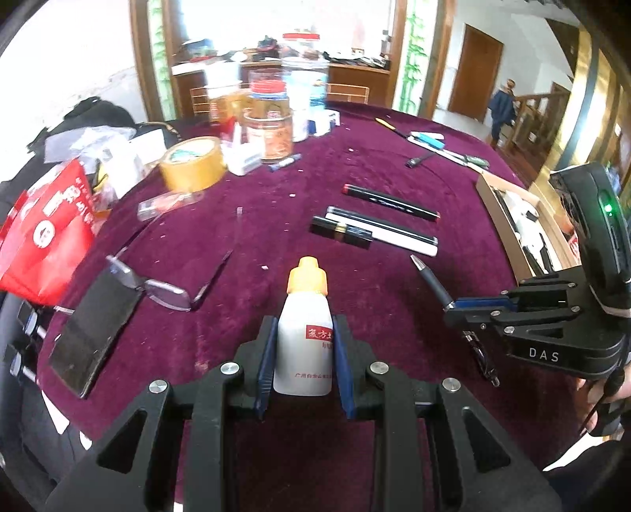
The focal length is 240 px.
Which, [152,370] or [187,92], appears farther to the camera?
[187,92]

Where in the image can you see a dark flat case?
(95, 335)

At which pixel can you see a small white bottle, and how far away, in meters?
[304, 347], 0.100 meters

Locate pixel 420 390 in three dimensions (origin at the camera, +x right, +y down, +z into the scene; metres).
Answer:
(0.039, 0.044, 0.065)

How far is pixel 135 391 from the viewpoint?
0.159 metres

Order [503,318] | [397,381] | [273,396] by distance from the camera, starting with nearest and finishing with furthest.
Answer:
1. [397,381]
2. [503,318]
3. [273,396]

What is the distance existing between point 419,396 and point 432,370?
16.2 cm

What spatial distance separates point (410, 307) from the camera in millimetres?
231

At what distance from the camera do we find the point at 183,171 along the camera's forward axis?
310 mm

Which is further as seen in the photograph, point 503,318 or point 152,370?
point 152,370

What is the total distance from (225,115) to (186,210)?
0.626ft

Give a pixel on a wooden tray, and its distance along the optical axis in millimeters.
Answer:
(509, 229), 277 millimeters

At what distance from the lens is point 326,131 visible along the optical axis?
47.6 centimetres

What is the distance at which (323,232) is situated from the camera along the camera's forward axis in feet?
0.924

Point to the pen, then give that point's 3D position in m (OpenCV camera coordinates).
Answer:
(430, 280), at (0.105, 0.018, 0.181)

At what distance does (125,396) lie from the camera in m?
0.152

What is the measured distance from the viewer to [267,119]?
1.078 ft

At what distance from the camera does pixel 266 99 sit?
0.309 meters

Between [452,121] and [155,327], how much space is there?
456.5 cm

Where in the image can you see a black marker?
[391, 202]

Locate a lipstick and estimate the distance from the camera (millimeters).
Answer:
(341, 231), 272 millimeters

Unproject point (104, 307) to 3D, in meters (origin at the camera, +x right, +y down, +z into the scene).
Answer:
(-0.219, 0.053, 0.199)

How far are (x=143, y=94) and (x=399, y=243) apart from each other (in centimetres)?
172.8
